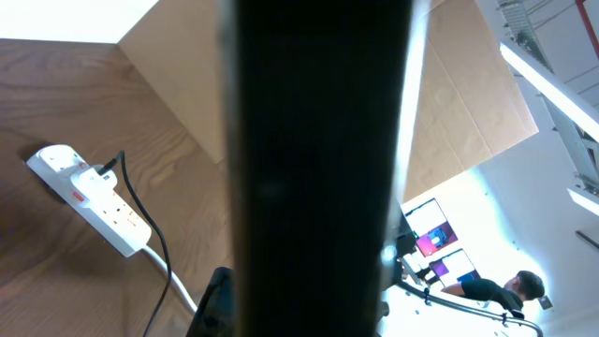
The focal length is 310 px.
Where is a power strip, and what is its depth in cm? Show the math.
Location: (84, 187)
Edges: (47, 147), (147, 240)
Size in pixels = sqrt((147 - 47)^2 + (240 - 147)^2) = 137 px
True size: about 20.3 cm
Distance = focal length * true size / size in pixels = 310 * 20.3 / 137 = 45.9 cm
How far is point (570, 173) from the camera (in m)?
3.22
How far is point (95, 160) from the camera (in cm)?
54.2
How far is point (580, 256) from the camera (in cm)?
352.8
